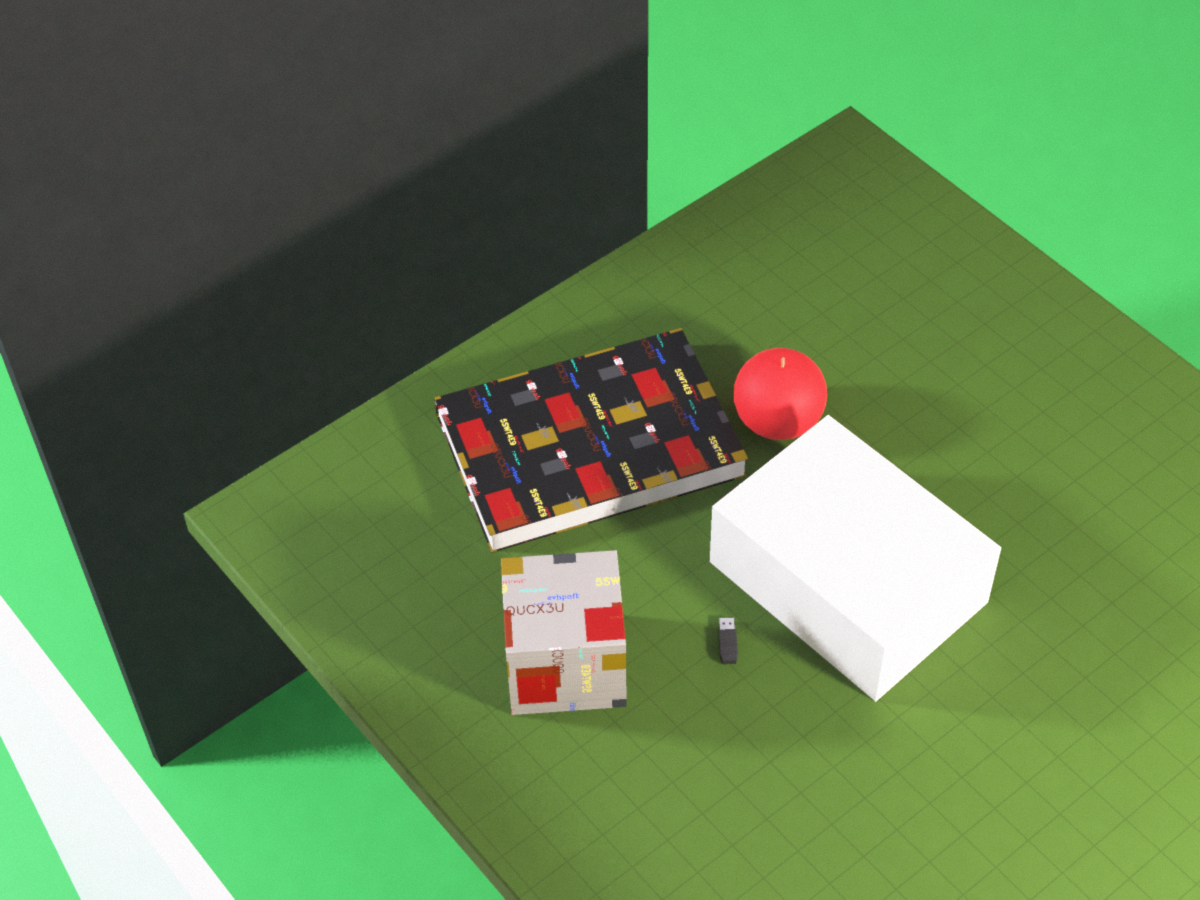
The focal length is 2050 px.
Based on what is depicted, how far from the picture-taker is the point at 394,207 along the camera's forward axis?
222.2cm

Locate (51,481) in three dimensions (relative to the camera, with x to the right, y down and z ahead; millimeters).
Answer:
(-575, 33, 2152)

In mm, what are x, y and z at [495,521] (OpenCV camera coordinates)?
(-88, 60, 1721)

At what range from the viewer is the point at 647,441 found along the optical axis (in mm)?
1770

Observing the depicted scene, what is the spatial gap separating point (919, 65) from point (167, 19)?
5.995 feet

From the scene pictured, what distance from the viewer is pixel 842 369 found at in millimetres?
1850

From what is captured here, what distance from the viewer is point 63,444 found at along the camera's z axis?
211.2cm

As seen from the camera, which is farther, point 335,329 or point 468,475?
point 335,329

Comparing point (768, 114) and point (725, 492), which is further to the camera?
point (768, 114)

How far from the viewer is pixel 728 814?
5.180 ft

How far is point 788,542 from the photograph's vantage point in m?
1.636

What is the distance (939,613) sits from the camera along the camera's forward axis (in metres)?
1.620

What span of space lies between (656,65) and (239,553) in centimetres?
187.3

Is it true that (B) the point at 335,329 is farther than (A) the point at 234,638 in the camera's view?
No

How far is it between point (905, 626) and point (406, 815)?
1142mm

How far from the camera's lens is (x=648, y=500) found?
1757mm

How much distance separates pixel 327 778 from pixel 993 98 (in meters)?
1.588

